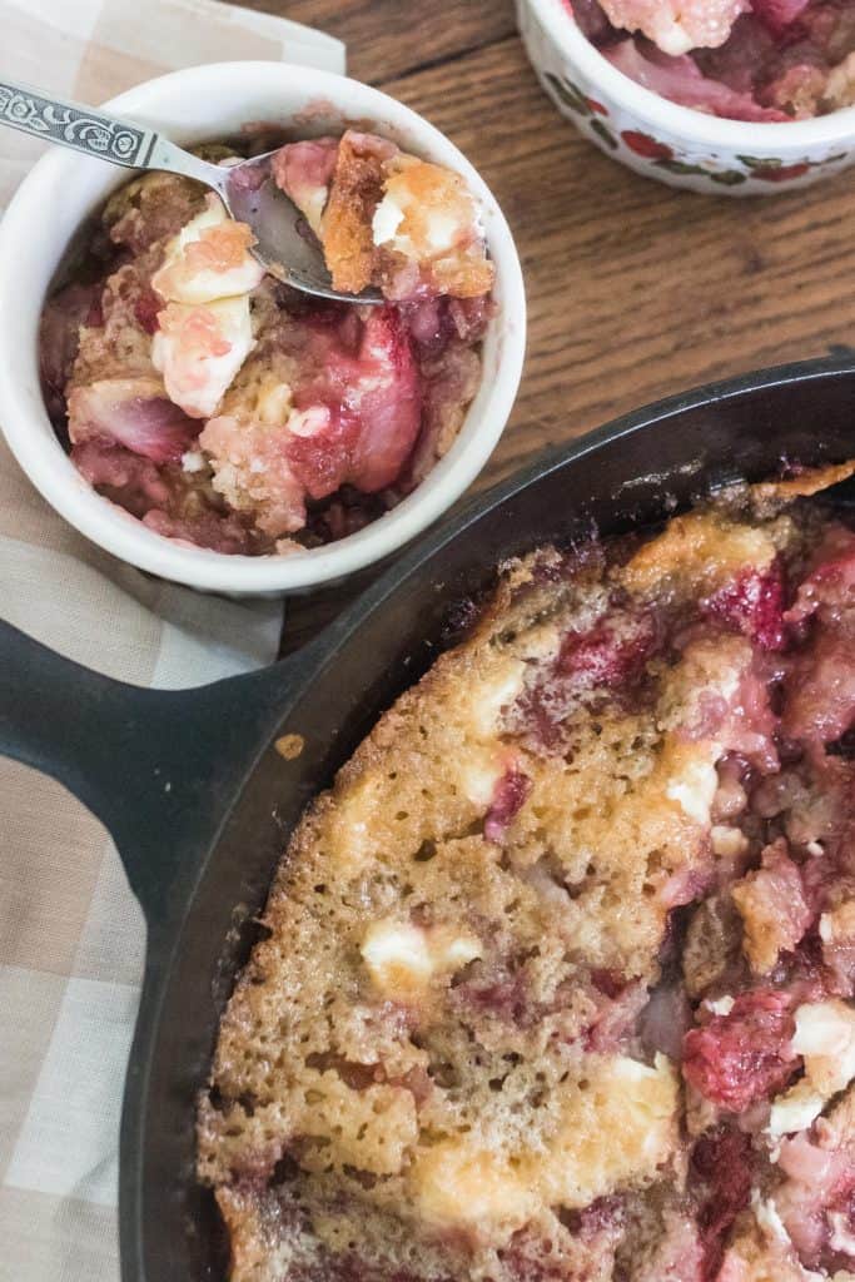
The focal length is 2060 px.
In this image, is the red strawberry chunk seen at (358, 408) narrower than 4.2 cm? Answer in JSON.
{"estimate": true}
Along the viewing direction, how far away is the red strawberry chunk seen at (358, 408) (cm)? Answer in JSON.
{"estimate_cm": 34.3}
